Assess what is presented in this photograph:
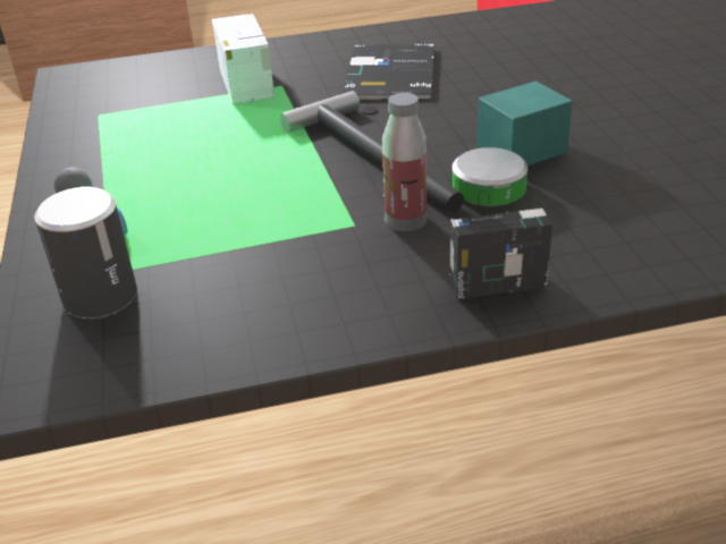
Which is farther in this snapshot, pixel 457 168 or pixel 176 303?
pixel 457 168

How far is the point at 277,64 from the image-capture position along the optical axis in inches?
52.88

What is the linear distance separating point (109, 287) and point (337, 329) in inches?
8.78

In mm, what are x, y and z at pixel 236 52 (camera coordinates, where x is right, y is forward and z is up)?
(-175, 1188, 303)

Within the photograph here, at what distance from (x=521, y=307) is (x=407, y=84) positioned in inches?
20.34

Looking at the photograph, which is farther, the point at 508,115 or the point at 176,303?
the point at 508,115

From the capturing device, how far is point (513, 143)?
101.4cm

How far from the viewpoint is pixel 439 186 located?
0.968 meters

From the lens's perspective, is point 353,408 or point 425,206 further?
point 353,408

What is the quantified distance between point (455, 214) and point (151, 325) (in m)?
0.355

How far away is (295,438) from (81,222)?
94.9 centimetres

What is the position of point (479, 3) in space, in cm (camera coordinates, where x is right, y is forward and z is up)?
(36.2, 268.2, 83.6)

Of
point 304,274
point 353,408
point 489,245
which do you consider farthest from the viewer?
point 353,408

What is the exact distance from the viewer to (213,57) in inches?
54.28

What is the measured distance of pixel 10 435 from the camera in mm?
723

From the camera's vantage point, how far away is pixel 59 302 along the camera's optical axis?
86.9 centimetres

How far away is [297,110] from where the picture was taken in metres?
1.142

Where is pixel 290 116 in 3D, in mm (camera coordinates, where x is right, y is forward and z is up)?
(-95, 1134, 205)

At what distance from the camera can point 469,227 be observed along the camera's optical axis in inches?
31.78

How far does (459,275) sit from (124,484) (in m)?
0.998

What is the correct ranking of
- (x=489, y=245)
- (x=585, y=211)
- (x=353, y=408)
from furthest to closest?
(x=353, y=408)
(x=585, y=211)
(x=489, y=245)

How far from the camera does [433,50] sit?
133.2 centimetres

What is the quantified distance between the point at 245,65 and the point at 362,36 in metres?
0.289
